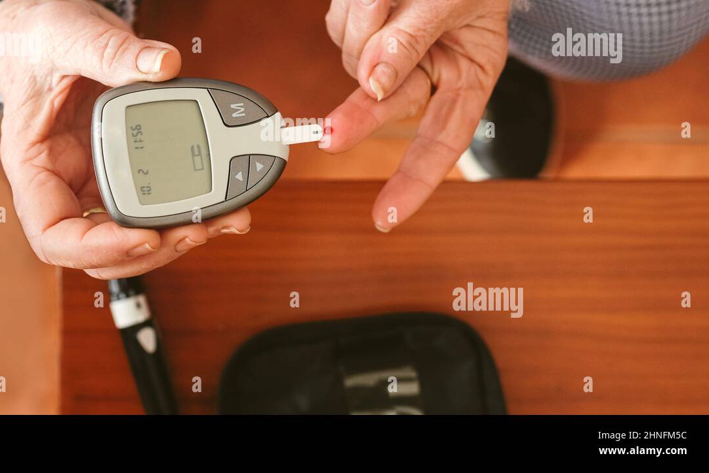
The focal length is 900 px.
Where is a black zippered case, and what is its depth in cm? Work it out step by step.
Location: (364, 368)
Edge pixels: (222, 376), (494, 363)
Span in the image = √((494 - 222)² + (376 - 363)²) = 272 px
Actual span ≈ 14.5 cm
Depth = focal length × actual span / span in the image = 900 × 14.5 / 272 = 48.0 cm
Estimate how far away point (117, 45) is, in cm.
37.6
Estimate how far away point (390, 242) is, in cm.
48.6
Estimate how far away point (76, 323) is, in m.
0.470
